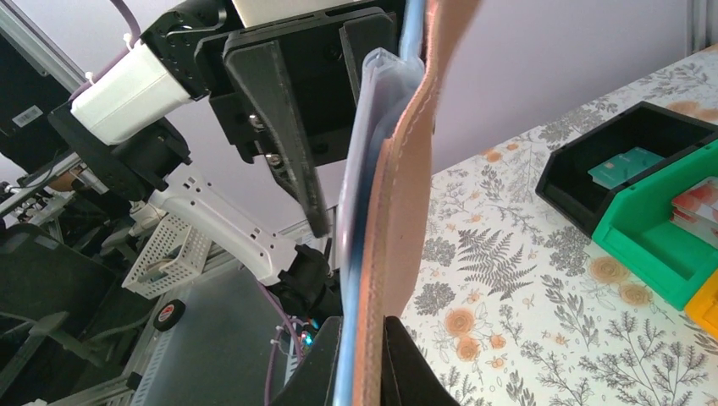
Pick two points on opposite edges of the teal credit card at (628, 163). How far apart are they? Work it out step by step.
Real size ≈ 8.3 cm
Opposite edges: (595, 182), (649, 152)
Apparent size = √((649 − 595)² + (182 − 152)²) = 62 px
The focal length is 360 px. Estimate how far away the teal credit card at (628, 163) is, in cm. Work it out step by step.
Distance = focal length × real size / apparent size = 360 × 8.3 / 62 = 48.2 cm
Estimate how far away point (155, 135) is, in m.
0.430
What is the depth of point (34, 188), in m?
0.725
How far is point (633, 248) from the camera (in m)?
0.403
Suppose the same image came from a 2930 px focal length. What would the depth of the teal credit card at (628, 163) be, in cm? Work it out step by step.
Distance = focal length × real size / apparent size = 2930 × 8.3 / 62 = 392.2 cm
